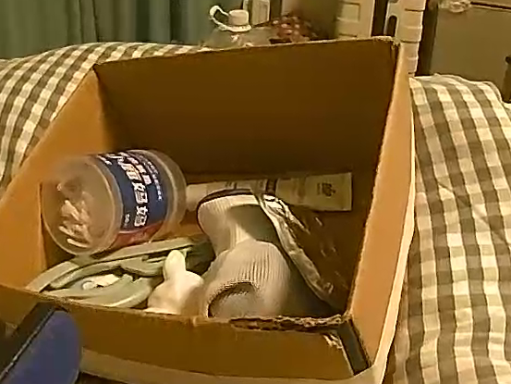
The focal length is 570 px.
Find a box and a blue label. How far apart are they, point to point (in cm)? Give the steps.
Box: pixel (297, 107), depth: about 36.8 cm
Blue label: pixel (137, 179), depth: about 33.7 cm
Gap in the image plane: about 10.7 cm
Depth gap = 36.8 - 33.7 = 3.1 cm
Straight-line distance = sqrt(gap in the image plane^2 + depth gap^2) = sqrt(10.7^2 + 3.1^2) = 11.1 cm
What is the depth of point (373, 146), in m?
0.377
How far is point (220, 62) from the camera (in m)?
0.356
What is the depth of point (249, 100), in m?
0.371
